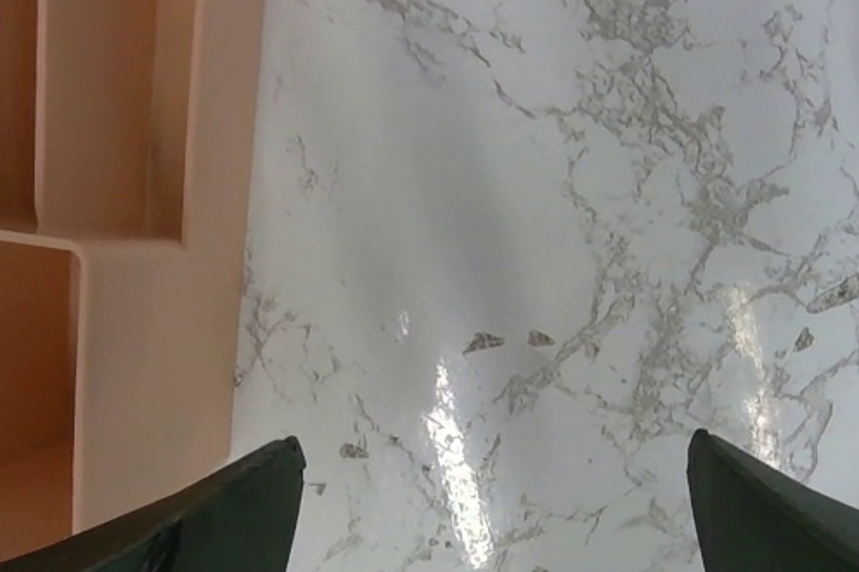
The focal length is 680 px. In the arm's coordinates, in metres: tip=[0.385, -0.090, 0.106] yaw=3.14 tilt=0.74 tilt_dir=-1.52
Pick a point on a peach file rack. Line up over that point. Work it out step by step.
Peach file rack: at (99, 71)
Going straight down, the gripper lands at: (508, 386)
Error right in the picture ≈ -0.113 m
Error up in the picture ≈ 0.097 m
Picture right, in the arm's axes = (cos(yaw), sin(yaw)) = (cos(3.14), sin(3.14)) = (-1.000, 0.002)
Picture up, in the arm's axes = (-sin(yaw), cos(yaw)) = (-0.002, -1.000)
Move = error right · picture right + error up · picture up = -0.113 · (-1.000, 0.002) + 0.097 · (-0.002, -1.000) = (0.113, -0.097) m
Target = tip + move = (0.385, -0.090) + (0.113, -0.097) = (0.498, -0.187) m
Distance to move = √(0.113² + (-0.097)²) = 0.149 m
Lined up before moving (within 0.02 m)? 0.149 ≥ 0.02, so no
